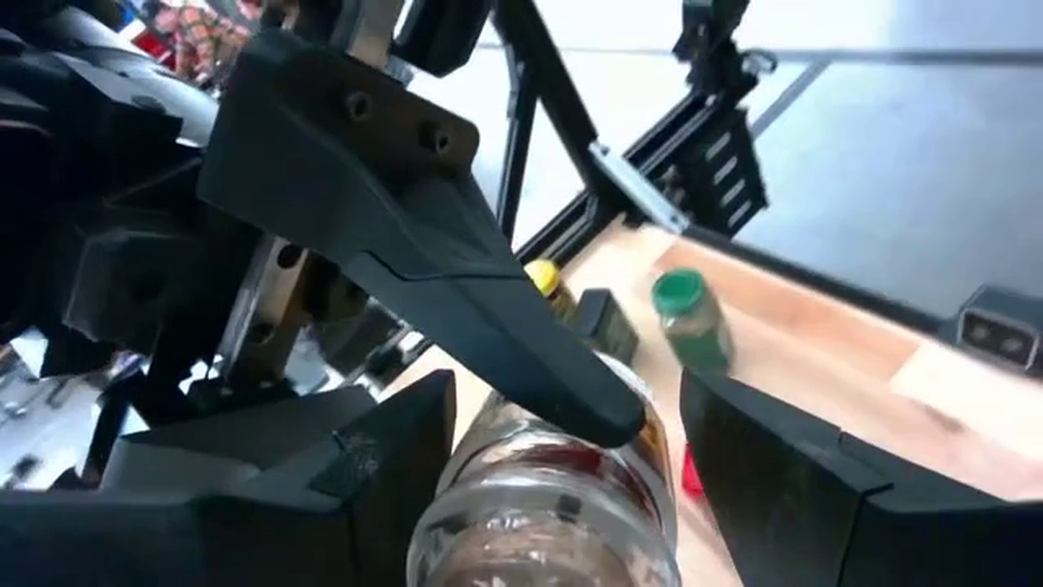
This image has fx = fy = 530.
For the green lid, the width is 4.0 centimetres.
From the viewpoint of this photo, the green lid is 43.1 centimetres away.
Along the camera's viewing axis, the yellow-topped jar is 54.2 centimetres out.
